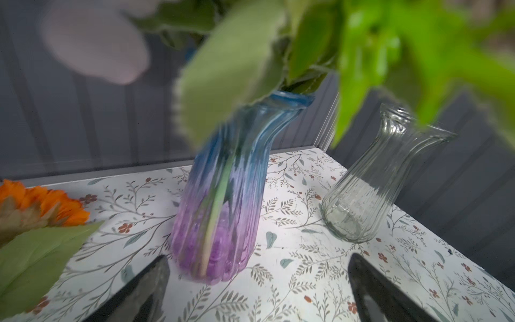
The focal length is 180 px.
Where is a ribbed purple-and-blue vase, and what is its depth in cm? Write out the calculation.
Pixel: (217, 219)
Endpoints: (193, 164), (263, 192)
Size in the image = √((263 − 193)² + (192 − 164)²) = 75 px
Physical size ≈ 7.2 cm
Depth = focal length × physical size ÷ size in the image = 180 × 7.2 ÷ 75 = 17.3 cm
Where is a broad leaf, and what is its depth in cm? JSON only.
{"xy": [45, 263], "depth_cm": 17.3}
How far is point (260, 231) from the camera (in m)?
0.297
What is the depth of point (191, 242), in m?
0.181
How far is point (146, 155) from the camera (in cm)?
36.3
